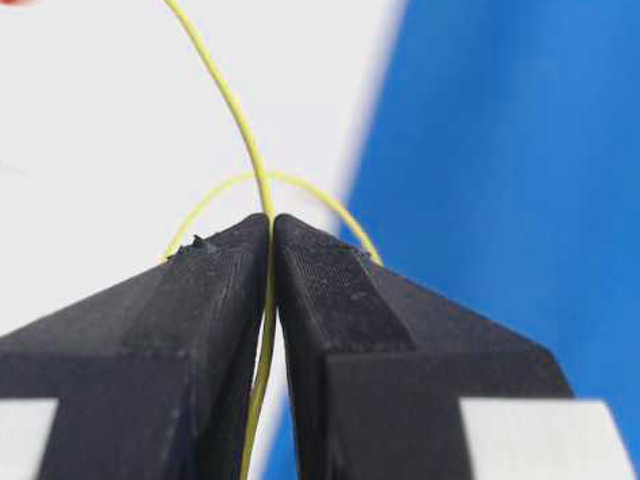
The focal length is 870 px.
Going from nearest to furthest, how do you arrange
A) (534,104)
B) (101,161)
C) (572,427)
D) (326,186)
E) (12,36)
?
(572,427) → (12,36) → (101,161) → (326,186) → (534,104)

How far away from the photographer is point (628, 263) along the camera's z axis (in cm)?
31.2

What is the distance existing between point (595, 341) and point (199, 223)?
0.14 m

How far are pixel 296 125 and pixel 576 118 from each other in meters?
0.10

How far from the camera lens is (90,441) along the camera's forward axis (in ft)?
0.22

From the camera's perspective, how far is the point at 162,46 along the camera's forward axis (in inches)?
10.24

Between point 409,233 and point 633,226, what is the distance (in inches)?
3.31

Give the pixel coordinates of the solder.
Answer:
(271, 197)

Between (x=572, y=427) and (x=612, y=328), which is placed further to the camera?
(x=612, y=328)

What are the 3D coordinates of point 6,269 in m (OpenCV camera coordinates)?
(-0.091, 0.009, 0.245)

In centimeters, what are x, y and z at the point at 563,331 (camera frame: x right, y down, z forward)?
(8.3, 3.1, 30.5)

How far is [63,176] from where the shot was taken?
25.0 centimetres

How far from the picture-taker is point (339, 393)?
0.07 metres

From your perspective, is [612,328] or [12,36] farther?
[612,328]

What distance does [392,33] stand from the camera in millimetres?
285

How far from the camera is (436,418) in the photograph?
0.230 ft

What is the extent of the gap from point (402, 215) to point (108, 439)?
0.23 metres

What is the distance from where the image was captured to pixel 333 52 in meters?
0.28
